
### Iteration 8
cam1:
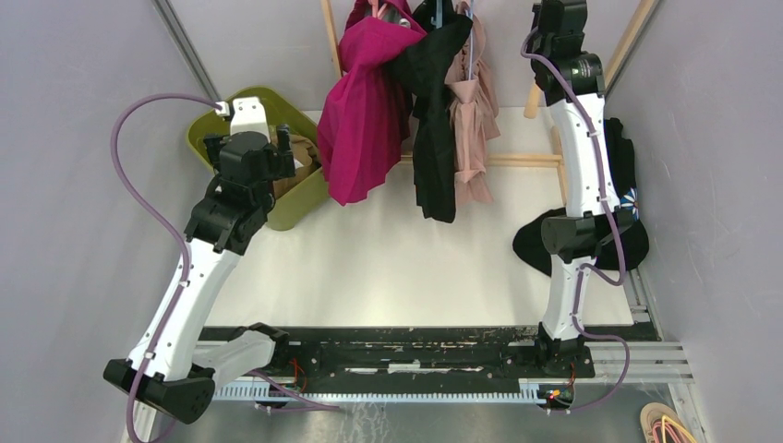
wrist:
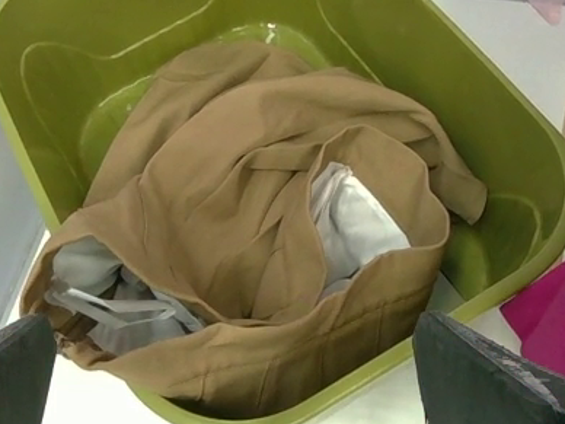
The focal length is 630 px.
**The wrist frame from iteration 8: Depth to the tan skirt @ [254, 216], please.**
around 43.8 cm

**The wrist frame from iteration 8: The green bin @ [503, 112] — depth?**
around 39.3 cm


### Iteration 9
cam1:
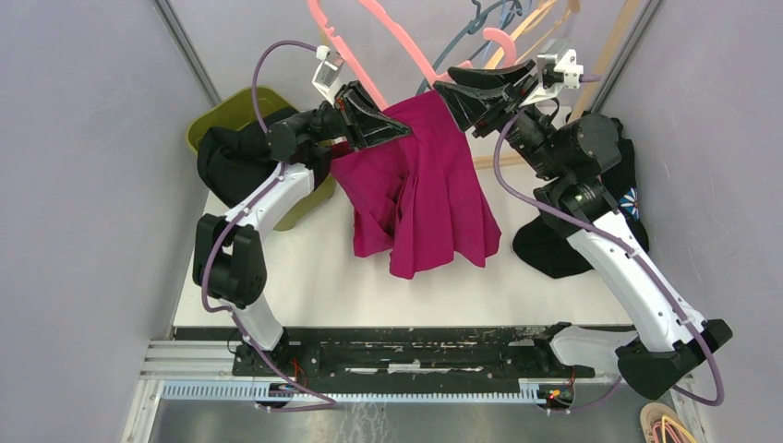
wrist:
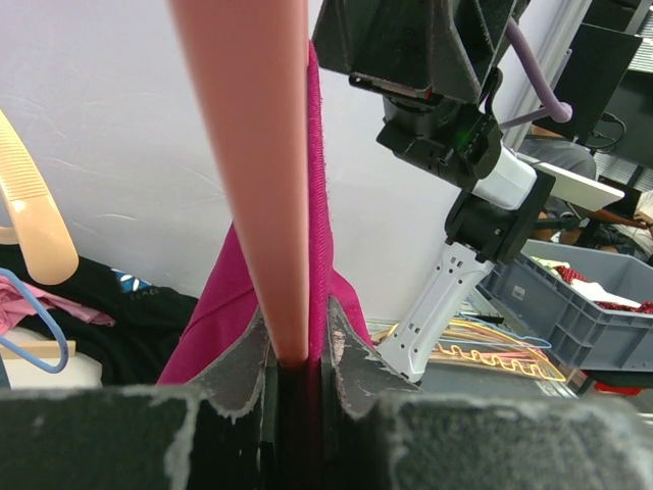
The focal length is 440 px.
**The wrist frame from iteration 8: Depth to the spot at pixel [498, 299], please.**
around 32.5 cm

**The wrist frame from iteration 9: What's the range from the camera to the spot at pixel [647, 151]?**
around 377.7 cm

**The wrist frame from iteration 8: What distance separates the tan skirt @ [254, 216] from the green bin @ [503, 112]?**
around 17.2 cm

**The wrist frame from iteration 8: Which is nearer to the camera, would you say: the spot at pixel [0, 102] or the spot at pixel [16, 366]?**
the spot at pixel [16, 366]

